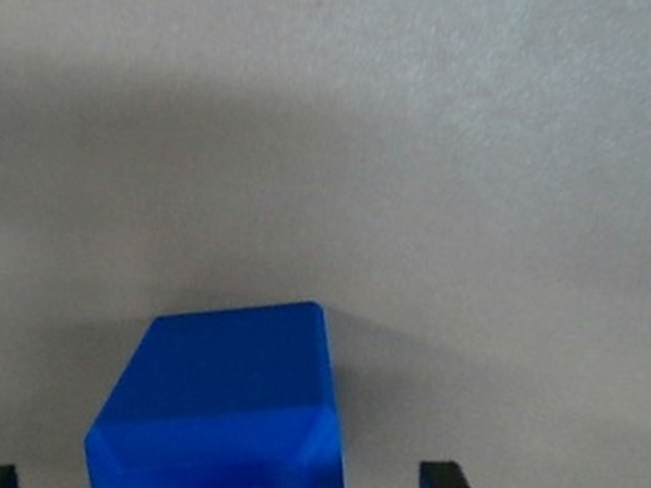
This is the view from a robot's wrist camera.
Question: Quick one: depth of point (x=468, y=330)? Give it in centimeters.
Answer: The camera is 20.9 centimetres from point (x=468, y=330).

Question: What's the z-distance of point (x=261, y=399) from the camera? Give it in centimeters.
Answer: The depth is 15.1 centimetres.

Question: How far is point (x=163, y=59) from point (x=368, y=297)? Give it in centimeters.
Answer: Best guess: 7.8 centimetres.

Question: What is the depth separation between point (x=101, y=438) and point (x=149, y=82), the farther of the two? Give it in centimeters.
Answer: Looks like 4.8 centimetres.

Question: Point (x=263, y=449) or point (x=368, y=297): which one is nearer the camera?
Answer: Point (x=263, y=449), it seems.

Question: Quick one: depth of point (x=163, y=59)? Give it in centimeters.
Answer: 19.2 centimetres, roughly.

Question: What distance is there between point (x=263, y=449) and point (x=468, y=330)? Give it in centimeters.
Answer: Close to 8.2 centimetres.

